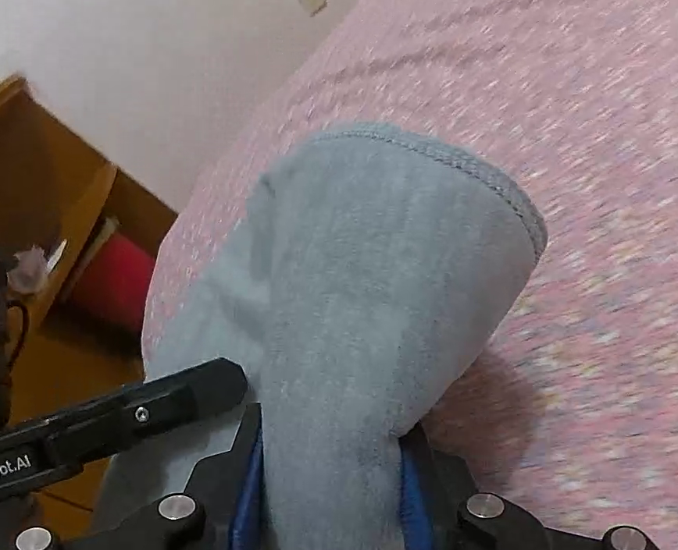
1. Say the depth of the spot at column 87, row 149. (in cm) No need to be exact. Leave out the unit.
101
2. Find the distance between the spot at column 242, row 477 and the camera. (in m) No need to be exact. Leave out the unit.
0.09
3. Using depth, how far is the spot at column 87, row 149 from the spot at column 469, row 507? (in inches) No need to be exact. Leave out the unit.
46
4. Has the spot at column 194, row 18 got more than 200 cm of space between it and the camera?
nope
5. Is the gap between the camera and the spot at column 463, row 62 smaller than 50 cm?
yep
